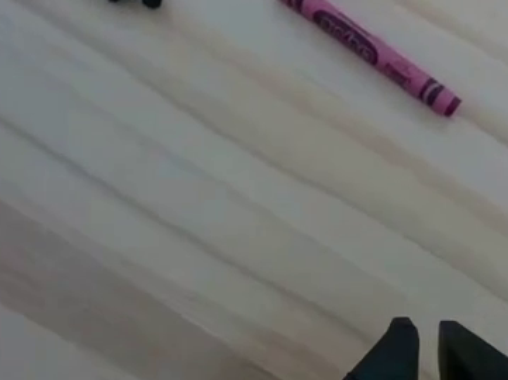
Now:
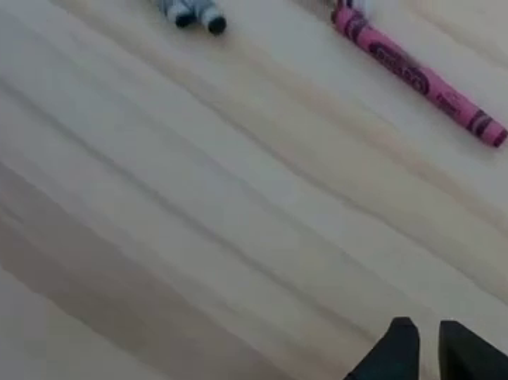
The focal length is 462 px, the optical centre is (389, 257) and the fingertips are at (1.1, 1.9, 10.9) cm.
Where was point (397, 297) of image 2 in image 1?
[366, 279]
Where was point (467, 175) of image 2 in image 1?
[422, 146]
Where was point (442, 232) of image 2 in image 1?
[401, 208]
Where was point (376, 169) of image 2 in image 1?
[328, 144]
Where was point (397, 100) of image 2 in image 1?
[345, 71]
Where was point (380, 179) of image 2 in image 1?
[334, 154]
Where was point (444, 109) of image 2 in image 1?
[394, 78]
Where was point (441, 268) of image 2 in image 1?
[405, 245]
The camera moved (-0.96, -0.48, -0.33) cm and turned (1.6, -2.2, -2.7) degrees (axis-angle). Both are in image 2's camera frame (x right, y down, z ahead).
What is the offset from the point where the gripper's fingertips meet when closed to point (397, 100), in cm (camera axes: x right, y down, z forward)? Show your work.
Match in image 1: (345, 71)
Lens distortion: small
Without the rotation = (345, 71) rotated by (-1.6, 2.2, 2.7) degrees = (372, 85)
Parallax in x = 372 - 397 = -25 px
Pixels from centre = 372 - 389 = -17 px
Depth = (focal length · move right - pixels from centre · move ahead) / parallax = (462 · (-0.96) - (-17) · (-0.33)) / (-25) = (-443.52 - 5.61) / (-25) = -449.13 / (-25) = 18.0 cm
Right of the camera = (x - centre x) · depth / focal length = (397 - 389) · 18.0 / 462 = 0.3 cm
Down from the camera = (y - centre y) · depth / focal length = (100 - 257) · 18.0 / 462 = -6.1 cm
From the fingertips = (right, down, depth) - fingertips = (0.3, -6.1, 18.0) - (1.1, 1.9, 10.9) = (-0.8, -8.0, 7.1) cm
If I closed now, would that point be between the fingertips? no
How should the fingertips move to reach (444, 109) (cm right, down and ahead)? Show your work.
Match in image 1: (394, 78)
Lens distortion: small
Without the rotation = (394, 78) rotated by (-1.6, 2.2, 2.7) degrees = (420, 93)
Parallax in x = 420 - 444 = -24 px
Pixels from centre = 420 - 389 = 31 px
Depth = (focal length · move right - pixels from centre · move ahead) / parallax = (462 · (-0.96) - 31 · (-0.33)) / (-24) = (-443.52 - (-10.23)) / (-24) = -433.29 / (-24) = 18.1 cm
Right of the camera = (x - centre x) · depth / focal length = (444 - 389) · 18.1 / 462 = 2.2 cm
Down from the camera = (y - centre y) · depth / focal length = (109 - 257) · 18.1 / 462 = -5.8 cm
From the fingertips = (right, down, depth) - fingertips = (2.2, -5.8, 18.1) - (1.1, 1.9, 10.9) = (1.1, -7.7, 7.2) cm
If I closed now, would that point be between the fingertips? no
